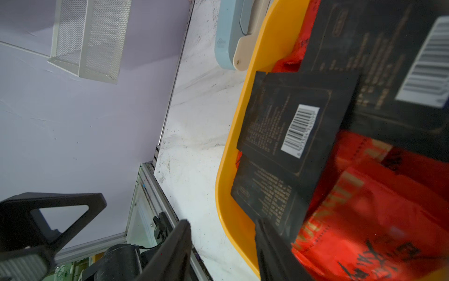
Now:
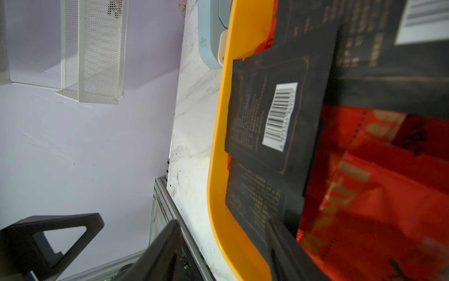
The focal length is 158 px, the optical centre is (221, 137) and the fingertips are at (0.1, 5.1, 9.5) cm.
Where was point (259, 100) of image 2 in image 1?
[281, 113]
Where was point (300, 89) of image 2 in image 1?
[321, 113]
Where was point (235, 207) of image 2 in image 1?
[243, 198]
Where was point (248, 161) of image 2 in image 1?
[262, 161]
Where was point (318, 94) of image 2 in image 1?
[336, 121]
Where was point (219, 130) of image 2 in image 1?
[234, 129]
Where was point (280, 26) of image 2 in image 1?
[308, 58]
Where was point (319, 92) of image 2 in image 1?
[337, 120]
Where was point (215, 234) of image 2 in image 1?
[221, 219]
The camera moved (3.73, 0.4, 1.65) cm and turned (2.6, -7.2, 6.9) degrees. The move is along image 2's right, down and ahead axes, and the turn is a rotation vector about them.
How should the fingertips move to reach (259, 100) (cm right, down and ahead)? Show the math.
Same point in image 1: (281, 113)
Lens distortion: small
Without the rotation = (281, 113) rotated by (-2.6, 7.2, -6.9) degrees = (301, 111)
Disparity in x = 301 - 259 = 42 px
Pixels from centre = 301 - 221 = 80 px
Depth = (focal length × move right - pixels from centre × move ahead) / disparity = (158 × 3.73 - 80 × 1.65) / 42 = (589.34 - 132) / 42 = 457.34 / 42 = 10.9 cm
Right of the camera ≈ 2.6 cm
Down from the camera ≈ -2.4 cm
Offset = (right, down, depth) - fingertips = (2.6, -2.4, 10.9) - (0.1, 5.1, 9.5) = (2.5, -7.5, 1.4) cm
Between the fingers? no
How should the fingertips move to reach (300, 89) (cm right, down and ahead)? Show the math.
Same point in image 1: (321, 113)
Lens distortion: small
Without the rotation = (321, 113) rotated by (-2.6, 7.2, -6.9) degrees = (347, 104)
Disparity in x = 347 - 300 = 47 px
Pixels from centre = 347 - 221 = 126 px
Depth = (focal length × move right - pixels from centre × move ahead) / disparity = (158 × 3.73 - 126 × 1.65) / 47 = (589.34 - 207.9) / 47 = 381.44 / 47 = 8.1 cm
Right of the camera ≈ 4.1 cm
Down from the camera ≈ -2.3 cm
Offset = (right, down, depth) - fingertips = (4.1, -2.3, 8.1) - (0.1, 5.1, 9.5) = (4.0, -7.4, -1.4) cm
Between the fingers? no
